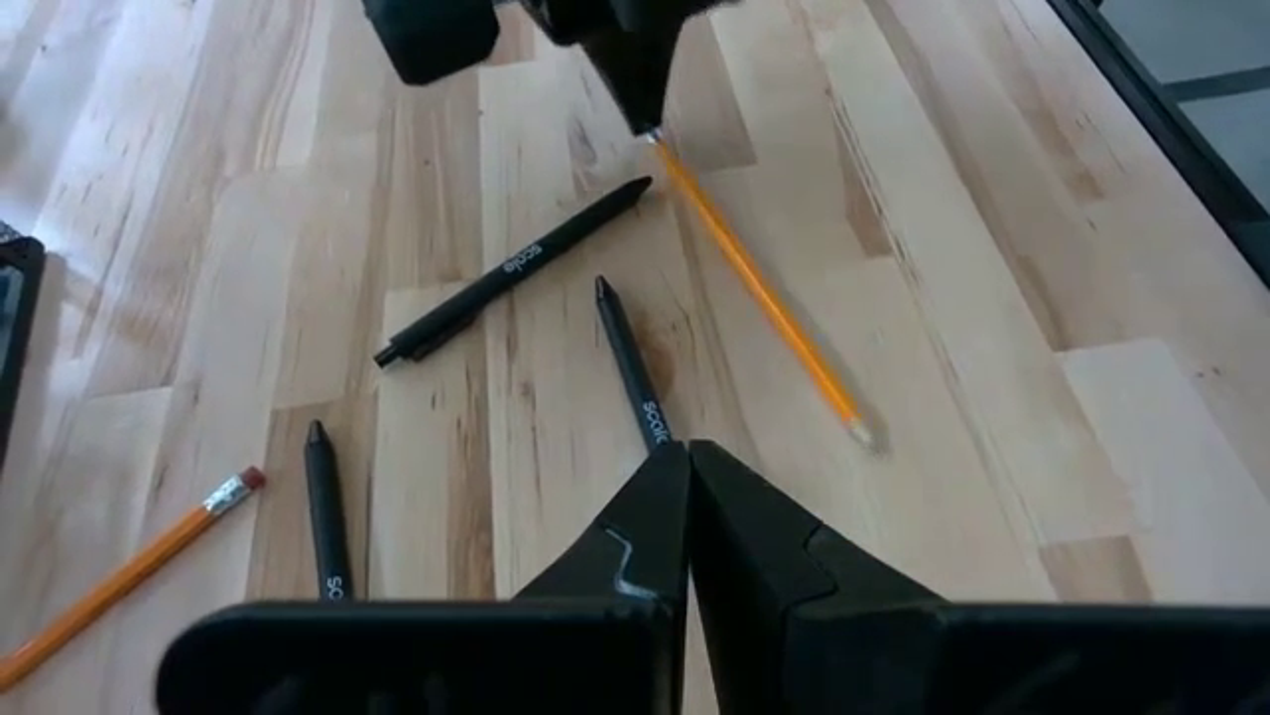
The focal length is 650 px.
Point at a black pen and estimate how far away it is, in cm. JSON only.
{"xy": [451, 316], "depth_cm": 26.4}
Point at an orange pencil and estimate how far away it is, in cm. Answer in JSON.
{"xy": [245, 483], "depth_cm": 23.6}
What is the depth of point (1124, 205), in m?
0.279
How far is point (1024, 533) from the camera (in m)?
0.216
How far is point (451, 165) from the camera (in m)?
0.315
